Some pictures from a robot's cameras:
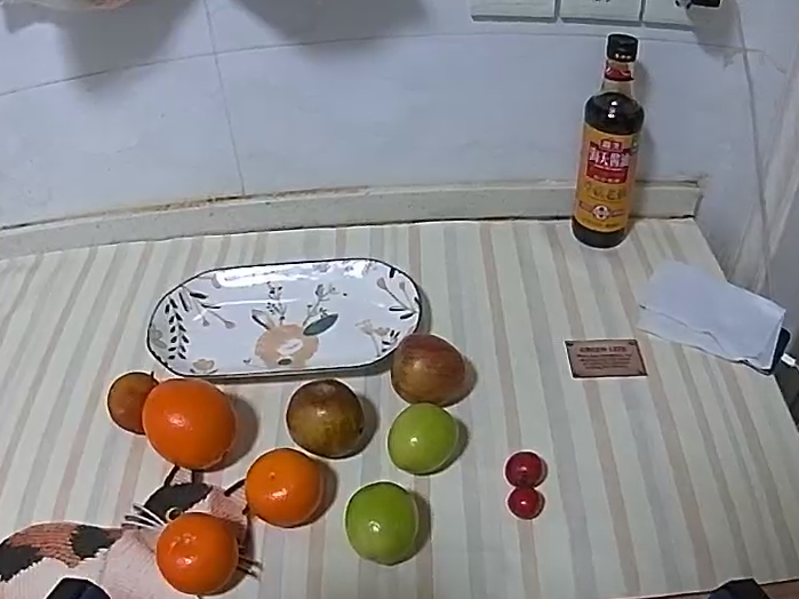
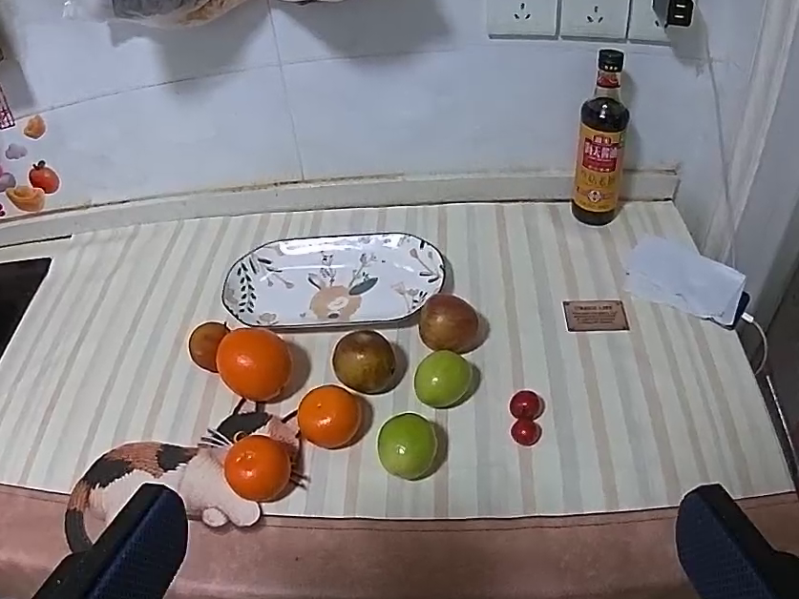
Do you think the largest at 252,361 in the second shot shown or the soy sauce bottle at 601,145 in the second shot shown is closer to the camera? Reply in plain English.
The largest is closer.
